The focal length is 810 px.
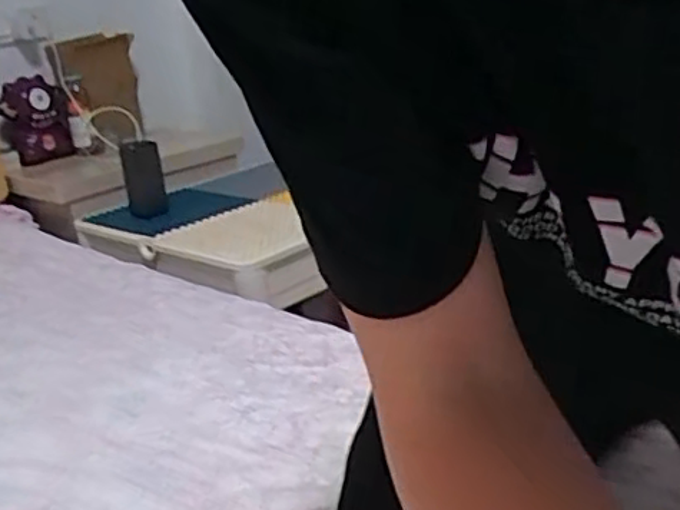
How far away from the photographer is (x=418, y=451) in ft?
0.910

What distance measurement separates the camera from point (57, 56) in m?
1.786

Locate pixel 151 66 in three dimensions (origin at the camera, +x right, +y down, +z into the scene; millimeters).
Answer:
(-428, -426, 1842)

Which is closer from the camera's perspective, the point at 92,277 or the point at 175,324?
the point at 175,324

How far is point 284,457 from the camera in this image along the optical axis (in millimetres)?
713

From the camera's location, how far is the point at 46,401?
857mm

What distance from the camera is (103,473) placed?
0.712 m

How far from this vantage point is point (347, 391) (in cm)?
81.1

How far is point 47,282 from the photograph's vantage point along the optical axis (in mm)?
1233

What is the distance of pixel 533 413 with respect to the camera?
0.300m

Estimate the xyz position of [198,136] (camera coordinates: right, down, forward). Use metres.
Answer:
(-0.313, -0.260, 1.795)

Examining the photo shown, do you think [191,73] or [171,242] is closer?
[171,242]

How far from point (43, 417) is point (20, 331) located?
0.842 ft

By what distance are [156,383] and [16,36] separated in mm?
1214

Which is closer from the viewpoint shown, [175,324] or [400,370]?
[400,370]

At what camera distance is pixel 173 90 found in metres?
1.832

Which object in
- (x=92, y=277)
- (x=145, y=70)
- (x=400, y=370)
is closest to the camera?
(x=400, y=370)

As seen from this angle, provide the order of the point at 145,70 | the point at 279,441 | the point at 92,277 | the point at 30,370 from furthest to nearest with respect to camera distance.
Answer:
the point at 145,70, the point at 92,277, the point at 30,370, the point at 279,441

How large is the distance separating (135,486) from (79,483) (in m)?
0.051

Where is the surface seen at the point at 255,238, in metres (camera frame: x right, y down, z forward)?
(-0.147, -0.029, 1.419)

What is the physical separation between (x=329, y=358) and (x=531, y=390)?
580 mm

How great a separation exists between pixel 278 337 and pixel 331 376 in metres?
0.119

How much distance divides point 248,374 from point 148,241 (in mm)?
557
